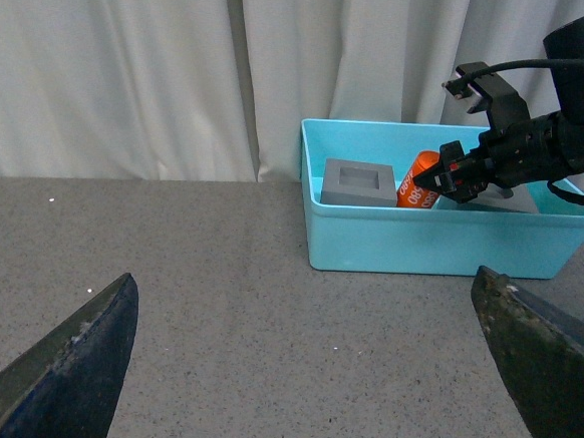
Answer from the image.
* **fingers to the square-recess cube at (359, 183) forward along the approach axis:** 381 millimeters
* **the blue box at (366, 239) side relative to gripper (left/right):** right
* **the orange cylinder at (410, 195) axial distance ahead of gripper:** 335 millimeters
* **the orange cylinder at (410, 195) lateral side vs the fingertips:** right
